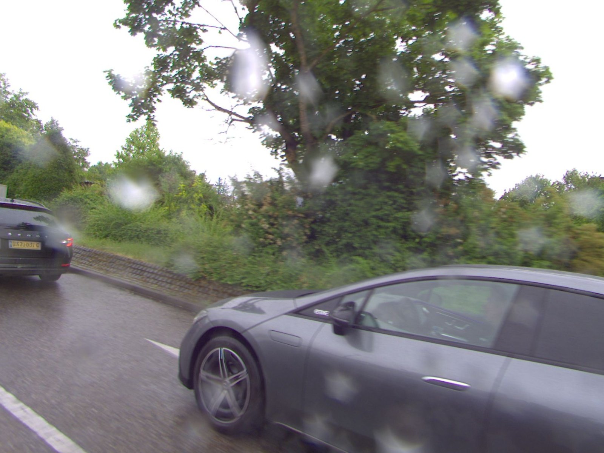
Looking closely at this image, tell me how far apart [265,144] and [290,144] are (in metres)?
1.18

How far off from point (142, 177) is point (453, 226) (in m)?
16.6

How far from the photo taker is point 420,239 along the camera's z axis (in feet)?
23.7

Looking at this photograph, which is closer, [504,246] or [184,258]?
[504,246]

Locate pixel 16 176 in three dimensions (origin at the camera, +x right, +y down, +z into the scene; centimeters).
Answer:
(-1326, -225, 1841)

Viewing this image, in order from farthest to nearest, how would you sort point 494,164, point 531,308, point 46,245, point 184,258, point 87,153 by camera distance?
1. point 87,153
2. point 184,258
3. point 494,164
4. point 46,245
5. point 531,308

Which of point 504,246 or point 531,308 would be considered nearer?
point 531,308

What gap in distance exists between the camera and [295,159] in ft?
31.0

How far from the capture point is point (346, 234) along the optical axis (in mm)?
7009

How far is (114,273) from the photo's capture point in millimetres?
8759

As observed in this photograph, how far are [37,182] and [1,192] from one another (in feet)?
5.41

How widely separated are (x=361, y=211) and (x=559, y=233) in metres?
3.64

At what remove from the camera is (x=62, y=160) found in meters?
18.2

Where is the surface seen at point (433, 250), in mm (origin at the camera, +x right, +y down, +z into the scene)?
(2509, 441, 6931)

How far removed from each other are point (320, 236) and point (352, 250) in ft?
4.17

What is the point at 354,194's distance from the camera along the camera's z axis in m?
7.46

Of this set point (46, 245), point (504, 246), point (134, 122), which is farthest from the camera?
point (134, 122)

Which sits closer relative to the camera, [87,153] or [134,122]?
[134,122]

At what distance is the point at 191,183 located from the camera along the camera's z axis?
17566mm

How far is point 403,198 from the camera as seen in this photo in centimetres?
725

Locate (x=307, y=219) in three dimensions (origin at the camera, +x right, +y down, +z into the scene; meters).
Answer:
(0.14, -0.13, 8.03)

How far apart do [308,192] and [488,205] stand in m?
3.54

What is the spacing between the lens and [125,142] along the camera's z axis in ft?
144
